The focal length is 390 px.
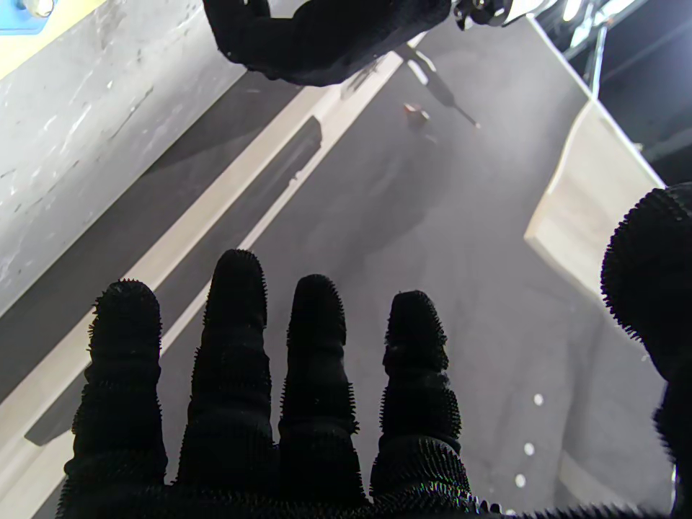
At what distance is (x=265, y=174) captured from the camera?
603 mm

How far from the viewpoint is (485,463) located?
660 millimetres

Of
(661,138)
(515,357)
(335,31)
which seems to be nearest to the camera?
(335,31)

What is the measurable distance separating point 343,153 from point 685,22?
375.8cm

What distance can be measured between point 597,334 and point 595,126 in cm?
54.6

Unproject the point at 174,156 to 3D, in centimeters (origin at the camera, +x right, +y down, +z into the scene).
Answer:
(-24.3, -14.6, 54.0)

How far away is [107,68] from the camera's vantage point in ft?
0.945

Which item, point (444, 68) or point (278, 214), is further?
point (444, 68)

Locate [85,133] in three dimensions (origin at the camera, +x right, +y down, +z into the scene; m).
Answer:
(-0.223, -0.108, 0.317)

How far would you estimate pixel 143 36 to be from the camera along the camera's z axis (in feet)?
1.004

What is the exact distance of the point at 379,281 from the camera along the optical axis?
2.147 feet

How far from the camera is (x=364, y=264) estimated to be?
649 millimetres

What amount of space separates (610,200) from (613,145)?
0.175 metres

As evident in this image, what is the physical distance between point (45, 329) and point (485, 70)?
964mm

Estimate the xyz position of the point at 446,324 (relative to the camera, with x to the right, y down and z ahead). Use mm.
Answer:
(170, 113, 697)

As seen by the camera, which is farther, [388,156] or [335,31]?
[388,156]

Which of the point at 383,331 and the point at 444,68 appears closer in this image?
the point at 383,331

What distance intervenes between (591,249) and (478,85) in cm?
44.5

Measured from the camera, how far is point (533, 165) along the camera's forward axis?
91.6 cm

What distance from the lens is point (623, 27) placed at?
3.417m

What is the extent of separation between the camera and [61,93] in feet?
0.849

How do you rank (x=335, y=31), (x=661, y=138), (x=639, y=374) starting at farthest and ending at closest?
(x=661, y=138) > (x=639, y=374) > (x=335, y=31)

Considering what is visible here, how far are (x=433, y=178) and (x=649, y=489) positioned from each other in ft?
2.491
